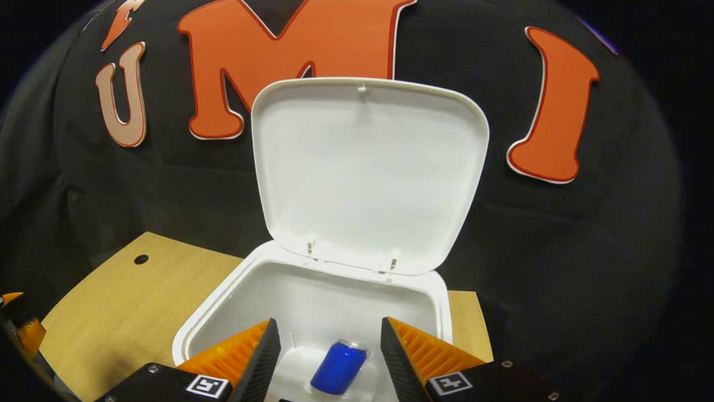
(1) From the camera's point of view, is the blue pop can at pixel (337, 368) more than 40 centimeters away? Yes or no?
Solution: no
(2) How far off is the raised lid at pixel (369, 170) from whoever took this picture? Measure in cm.
Solution: 18.5 centimeters from the camera.
(3) Estimate the distance that separates the blue pop can at pixel (337, 368) and the bin at pixel (205, 318). Measure in cm.
Solution: 19.8 centimeters or so.
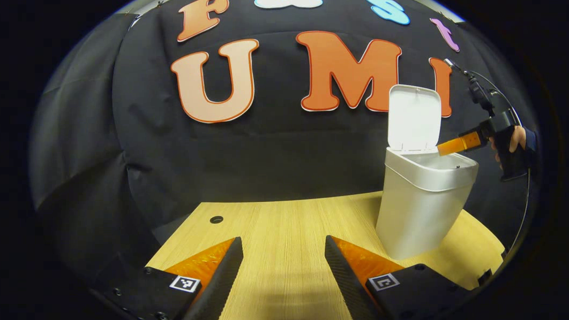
(4) From the camera's point of view, is pixel (201, 144) more than 30 centimeters away? Yes or no?
Solution: yes
(5) How far off is the wooden table at pixel (283, 237) from whoever took this picture? Measure in cm.
Solution: 45.4 centimeters from the camera.
(6) Estimate the distance that separates the white desktop bin at pixel (422, 199) and the wooden table at pixel (283, 237). Measure in cm.
Solution: 38.4 centimeters or so.
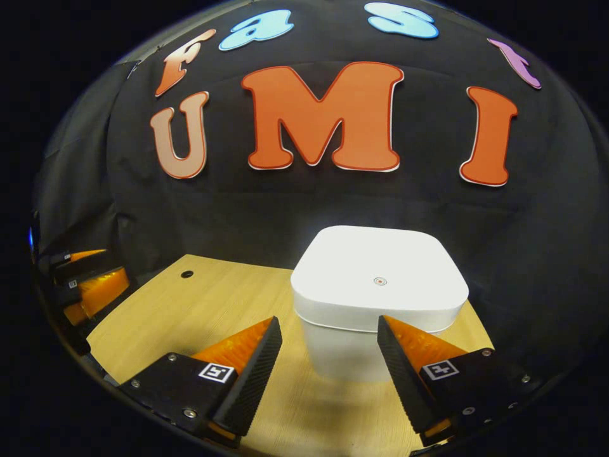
(7) From the camera's point of view, is pixel (303, 99) more than 50 centimeters away? Yes or no?
Solution: no
(8) How far off is the wooden desk at pixel (197, 311) from whoever took this picture? Measure in cm.
Solution: 50.4 centimeters from the camera.
(9) Estimate the distance that separates the wooden desk at pixel (197, 311) and the white desktop garbage bin at pixel (378, 298). Measure in cm.
Solution: 55.5 centimeters or so.
